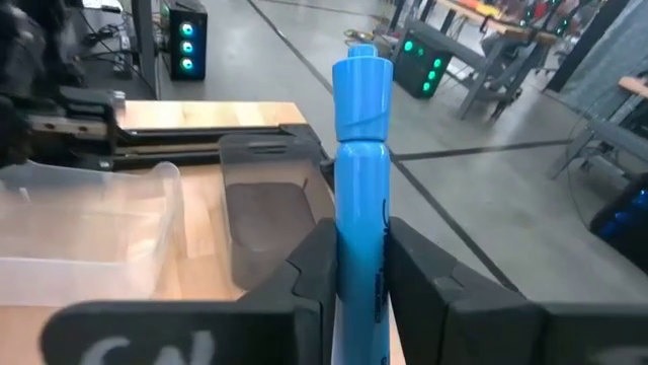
- Depth of the surface at <229, 78> from the viewer, in m? Just the number.
= 2.58
- Estimate the depth separation of the surface at <592, 121> relative to the surface at <275, 128>. [m] Just the number.
= 2.02
- distance camera the surface at <427, 178>
[m] Just the number.
= 2.23
- What's the depth to the surface at <444, 283>, in m? Just the number.
= 0.06
- What depth would a depth sensor at the camera report for the surface at <406, 57>, in m? Just the number.
= 3.31
- Work out how far the surface at <444, 283> is from the surface at <229, 78>. [m] Just the number.
= 2.76
